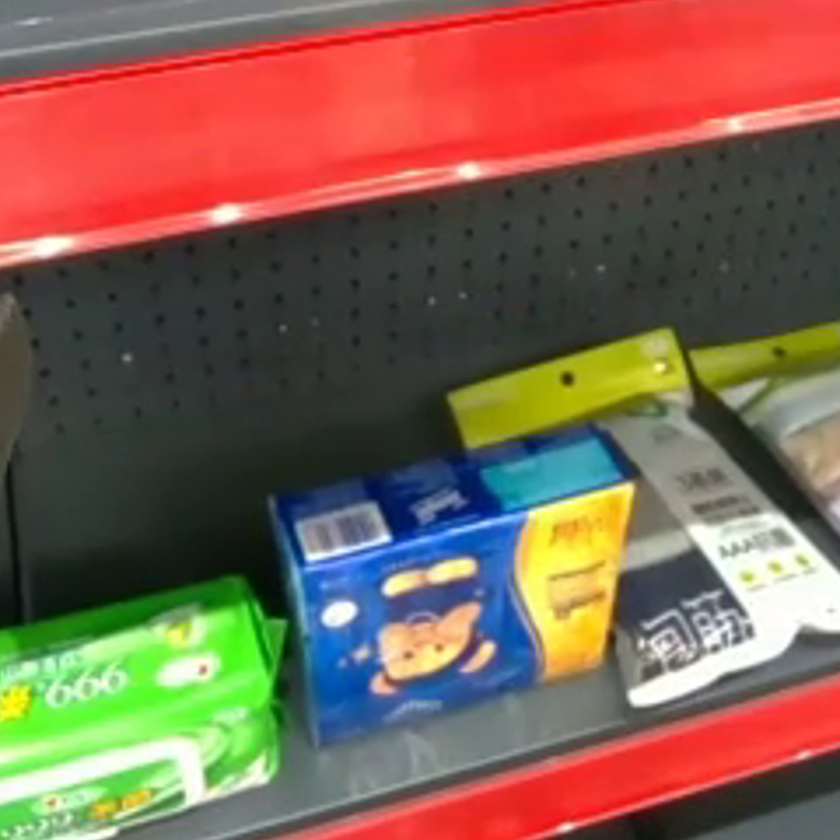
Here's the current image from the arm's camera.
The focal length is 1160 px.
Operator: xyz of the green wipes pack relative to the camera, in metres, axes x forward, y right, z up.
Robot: 0.485, -0.119, -0.150
